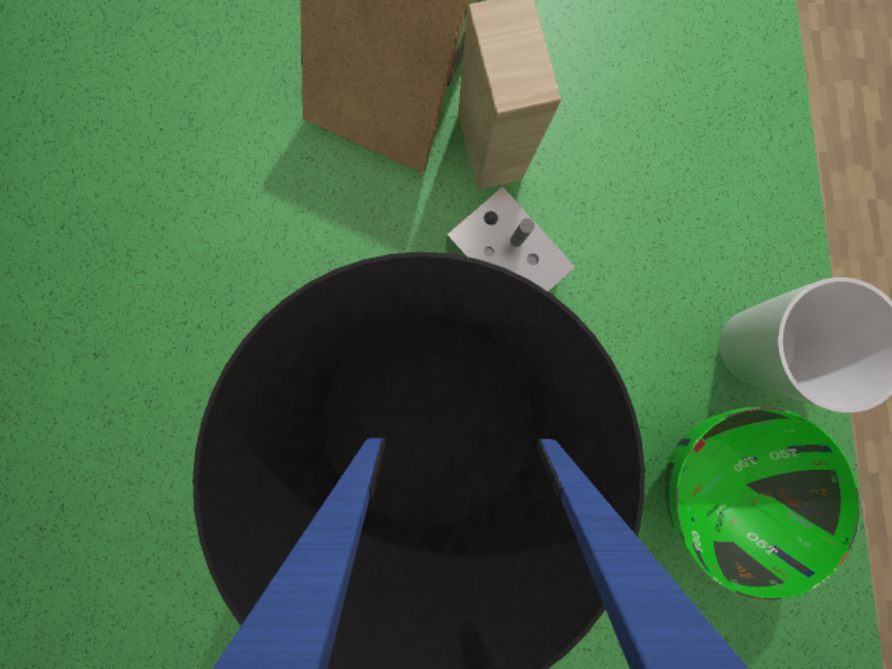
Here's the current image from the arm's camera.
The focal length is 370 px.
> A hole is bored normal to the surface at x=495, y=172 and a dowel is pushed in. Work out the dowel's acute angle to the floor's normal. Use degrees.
90 degrees
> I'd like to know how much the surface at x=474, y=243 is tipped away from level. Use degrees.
0 degrees
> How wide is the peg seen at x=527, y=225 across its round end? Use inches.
0.4 in
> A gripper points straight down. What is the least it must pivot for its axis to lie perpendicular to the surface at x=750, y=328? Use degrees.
78 degrees
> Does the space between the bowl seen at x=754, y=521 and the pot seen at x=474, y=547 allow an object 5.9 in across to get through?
no
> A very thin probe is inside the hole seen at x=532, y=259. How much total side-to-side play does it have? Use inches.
0.4 in
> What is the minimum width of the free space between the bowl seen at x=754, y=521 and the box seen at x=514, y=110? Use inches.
10.3 in
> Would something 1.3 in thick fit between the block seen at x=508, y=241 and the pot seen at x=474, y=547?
no
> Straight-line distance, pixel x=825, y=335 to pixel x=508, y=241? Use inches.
11.9 in
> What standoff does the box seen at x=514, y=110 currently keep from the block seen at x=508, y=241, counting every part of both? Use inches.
0.7 in
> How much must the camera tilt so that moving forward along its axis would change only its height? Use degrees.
3 degrees
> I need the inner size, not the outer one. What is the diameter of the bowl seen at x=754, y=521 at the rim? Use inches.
5.6 in
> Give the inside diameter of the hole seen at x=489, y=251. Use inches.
0.3 in
